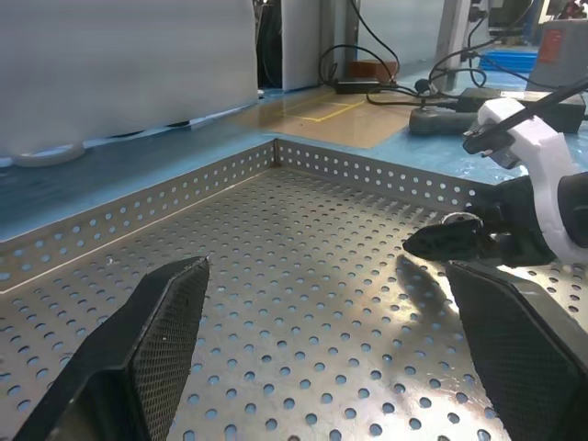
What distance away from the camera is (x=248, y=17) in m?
0.771

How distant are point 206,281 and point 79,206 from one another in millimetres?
388

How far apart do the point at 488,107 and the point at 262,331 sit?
0.221m

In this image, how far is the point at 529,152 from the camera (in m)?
0.234

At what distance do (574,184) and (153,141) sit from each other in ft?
1.995

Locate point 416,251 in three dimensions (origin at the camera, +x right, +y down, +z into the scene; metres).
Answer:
(0.100, 0.022, 0.307)

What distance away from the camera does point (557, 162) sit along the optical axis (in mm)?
230

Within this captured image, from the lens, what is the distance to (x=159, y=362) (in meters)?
0.070

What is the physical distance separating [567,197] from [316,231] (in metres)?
0.199

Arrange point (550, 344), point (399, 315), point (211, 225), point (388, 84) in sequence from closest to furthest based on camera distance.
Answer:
point (550, 344)
point (399, 315)
point (211, 225)
point (388, 84)

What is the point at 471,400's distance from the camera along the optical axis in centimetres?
19.2

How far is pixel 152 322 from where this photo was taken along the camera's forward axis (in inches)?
2.69

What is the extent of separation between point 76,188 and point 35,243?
0.184 m

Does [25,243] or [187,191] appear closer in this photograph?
[25,243]

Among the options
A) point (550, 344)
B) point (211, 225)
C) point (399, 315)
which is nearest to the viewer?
point (550, 344)

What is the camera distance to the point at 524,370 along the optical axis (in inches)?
2.80

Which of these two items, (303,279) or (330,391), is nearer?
(330,391)

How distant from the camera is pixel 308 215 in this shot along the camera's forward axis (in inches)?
15.07

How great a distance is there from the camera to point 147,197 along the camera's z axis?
373 mm

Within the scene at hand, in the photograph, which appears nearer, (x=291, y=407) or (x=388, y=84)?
(x=291, y=407)

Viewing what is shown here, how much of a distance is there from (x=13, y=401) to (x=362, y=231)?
0.934 ft

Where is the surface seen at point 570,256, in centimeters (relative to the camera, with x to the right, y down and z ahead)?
(16.9, 2.0, 22.5)

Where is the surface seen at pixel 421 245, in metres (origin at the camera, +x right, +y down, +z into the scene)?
(0.103, 0.017, 0.303)
